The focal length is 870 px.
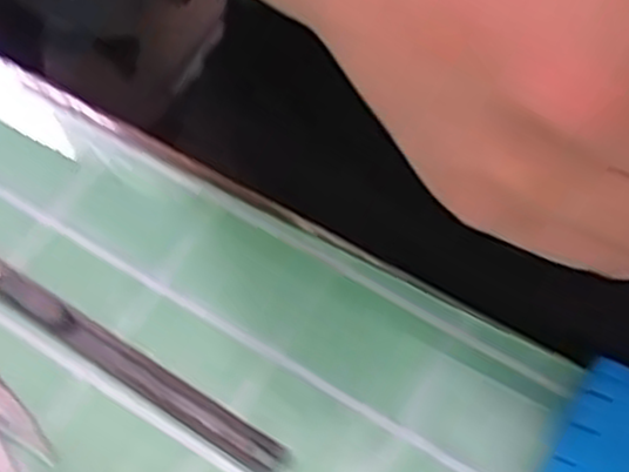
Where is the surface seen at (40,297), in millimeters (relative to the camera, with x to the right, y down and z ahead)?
(-93, 21, 291)

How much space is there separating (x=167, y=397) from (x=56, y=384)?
36 mm

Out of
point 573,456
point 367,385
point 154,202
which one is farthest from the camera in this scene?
point 154,202

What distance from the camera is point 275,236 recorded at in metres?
0.304

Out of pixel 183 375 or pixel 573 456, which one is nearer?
pixel 573 456

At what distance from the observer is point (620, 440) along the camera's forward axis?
0.811 ft

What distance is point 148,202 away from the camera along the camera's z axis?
0.308 m

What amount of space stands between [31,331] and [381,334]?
0.116 meters

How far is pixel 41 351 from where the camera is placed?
280 mm

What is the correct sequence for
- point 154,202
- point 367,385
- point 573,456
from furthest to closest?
point 154,202 → point 367,385 → point 573,456

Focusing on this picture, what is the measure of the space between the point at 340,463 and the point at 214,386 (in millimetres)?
49

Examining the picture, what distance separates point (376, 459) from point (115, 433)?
83 mm

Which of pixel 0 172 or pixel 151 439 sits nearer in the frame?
pixel 151 439

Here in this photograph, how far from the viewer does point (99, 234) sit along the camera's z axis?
0.303 meters

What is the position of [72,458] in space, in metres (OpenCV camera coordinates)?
(-0.076, 0.070, 0.267)

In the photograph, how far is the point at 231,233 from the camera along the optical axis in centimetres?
30.3

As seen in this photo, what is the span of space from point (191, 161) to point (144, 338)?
7.0 centimetres

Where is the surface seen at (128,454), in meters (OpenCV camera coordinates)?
(-0.059, 0.069, 0.269)

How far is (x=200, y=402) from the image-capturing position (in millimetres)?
279

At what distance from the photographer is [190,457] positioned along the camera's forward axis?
27.0 cm

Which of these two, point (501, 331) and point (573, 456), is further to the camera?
point (501, 331)

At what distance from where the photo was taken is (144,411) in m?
0.275

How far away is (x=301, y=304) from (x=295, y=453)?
0.051m
